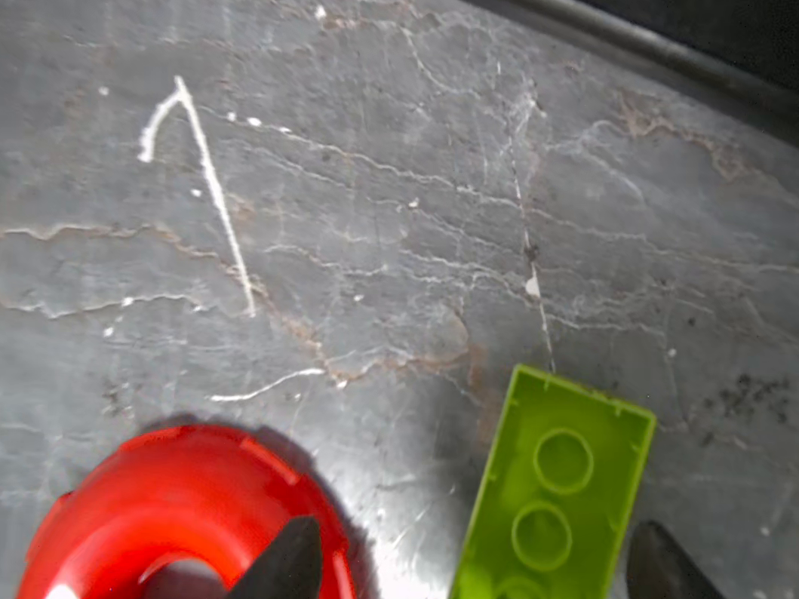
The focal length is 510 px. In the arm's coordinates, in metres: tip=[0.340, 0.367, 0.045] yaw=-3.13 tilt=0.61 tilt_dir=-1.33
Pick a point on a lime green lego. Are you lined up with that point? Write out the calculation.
Lime green lego: at (569, 450)
Where the gripper would land if lowered vertically: (484, 502)
Error right in the image ~ 0.019 m
Error up in the image ~ 0.012 m
Image right, in the arm's axes = (cos(yaw), sin(yaw)) = (cos(-3.13), sin(-3.13)) = (-1.000, -0.012)
Image up, in the arm's axes = (-sin(yaw), cos(yaw)) = (0.012, -1.000)
Move = error right * image right + error up * image up = 0.019 * (-1.000, -0.012) + 0.012 * (0.012, -1.000) = (-0.019, -0.012) m
New position = tip + move = (0.340, 0.367) + (-0.019, -0.012) = (0.321, 0.355) m
Distance to move = sqrt((-0.019)**2 + (-0.012)**2) = 0.022 m
Lined up (within 0.02 m)? 0.022 >= 0.02, so no
